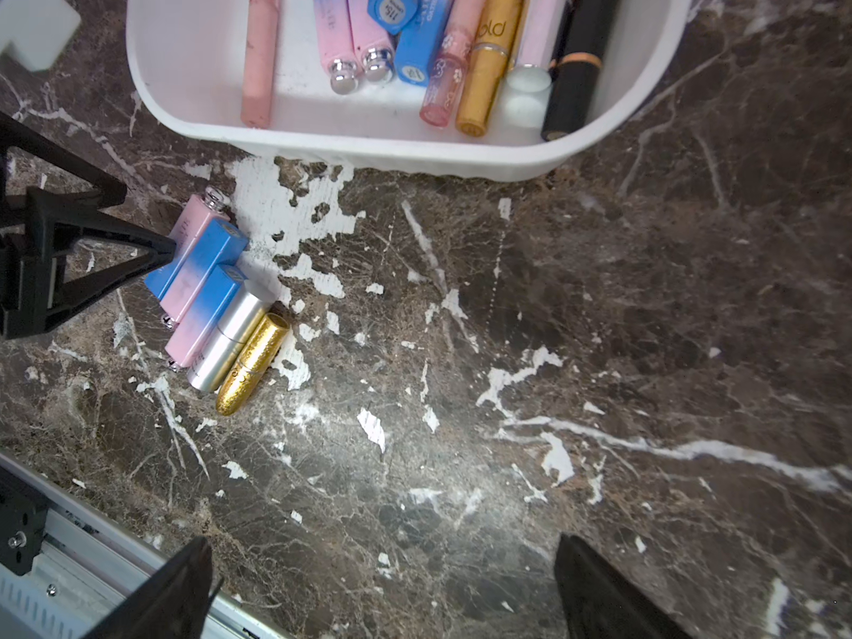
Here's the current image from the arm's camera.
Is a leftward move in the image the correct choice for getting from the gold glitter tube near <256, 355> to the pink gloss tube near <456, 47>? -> no
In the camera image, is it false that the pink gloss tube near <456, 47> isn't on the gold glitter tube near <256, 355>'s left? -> no
